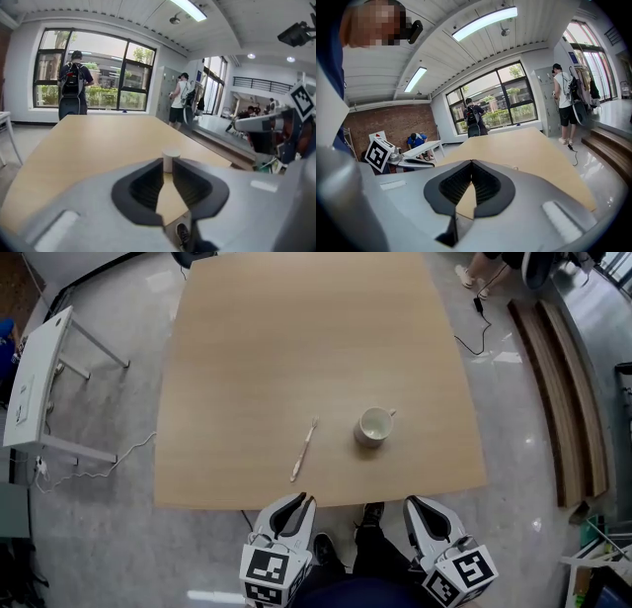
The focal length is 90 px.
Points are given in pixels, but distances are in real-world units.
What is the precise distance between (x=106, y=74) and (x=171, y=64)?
6.286 ft

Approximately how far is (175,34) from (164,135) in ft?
8.835

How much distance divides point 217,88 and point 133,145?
6.077 meters

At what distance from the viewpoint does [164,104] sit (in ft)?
7.813

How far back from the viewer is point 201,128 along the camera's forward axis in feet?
8.145

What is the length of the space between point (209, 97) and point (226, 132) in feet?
9.659

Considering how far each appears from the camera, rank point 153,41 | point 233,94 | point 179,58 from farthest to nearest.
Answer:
1. point 233,94
2. point 179,58
3. point 153,41

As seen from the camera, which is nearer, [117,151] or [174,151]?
[174,151]

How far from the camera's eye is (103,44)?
1543mm

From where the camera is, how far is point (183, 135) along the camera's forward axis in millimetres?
716

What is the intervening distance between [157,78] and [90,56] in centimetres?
187.2

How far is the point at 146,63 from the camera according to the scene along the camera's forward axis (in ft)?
7.570

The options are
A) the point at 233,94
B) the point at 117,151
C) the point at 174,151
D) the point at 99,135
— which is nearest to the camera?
the point at 174,151

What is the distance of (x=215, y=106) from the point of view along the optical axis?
5.037 metres

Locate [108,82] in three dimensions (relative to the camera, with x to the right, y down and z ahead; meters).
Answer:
(-1.345, -1.125, 2.038)

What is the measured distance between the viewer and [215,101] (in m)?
4.896

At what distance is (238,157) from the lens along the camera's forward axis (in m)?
1.422

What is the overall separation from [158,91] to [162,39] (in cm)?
155.9

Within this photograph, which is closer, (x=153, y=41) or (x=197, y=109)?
(x=153, y=41)

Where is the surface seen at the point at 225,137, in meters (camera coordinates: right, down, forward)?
(1.720, 0.358, 1.976)

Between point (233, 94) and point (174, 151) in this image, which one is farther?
point (233, 94)

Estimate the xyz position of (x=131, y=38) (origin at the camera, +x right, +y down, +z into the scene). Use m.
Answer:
(-0.767, -2.323, 1.694)

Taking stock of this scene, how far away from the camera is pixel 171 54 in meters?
2.250
